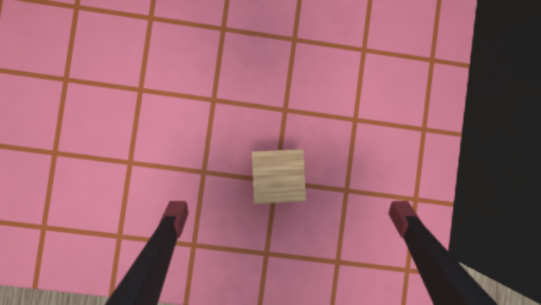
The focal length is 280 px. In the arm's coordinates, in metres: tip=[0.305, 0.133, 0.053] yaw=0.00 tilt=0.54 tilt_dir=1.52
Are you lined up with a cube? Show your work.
Cube: pixel (278, 176)
Going straight down, the gripper lands at: (278, 190)
Offset right in the picture ~ 0.000 m
Offset up in the picture ~ 0.010 m
Picture right, in the arm's axes = (cos(yaw), sin(yaw)) = (cos(0.00), sin(0.00)) = (1.000, 0.000)
Picture up, in the arm's axes = (-sin(yaw), cos(yaw)) = (0.000, 1.000)
Move = offset right * picture right + offset up * picture up = 0.000 * (1.000, 0.000) + 0.010 * (0.000, 1.000) = (0.000, 0.010) m
New position = tip + move = (0.305, 0.133) + (0.000, 0.010) = (0.305, 0.143) m
Length of the move = sqrt(0.000**2 + 0.010**2) = 0.010 m
Lined up (within 0.02 m)? 0.010 < 0.02, so yes
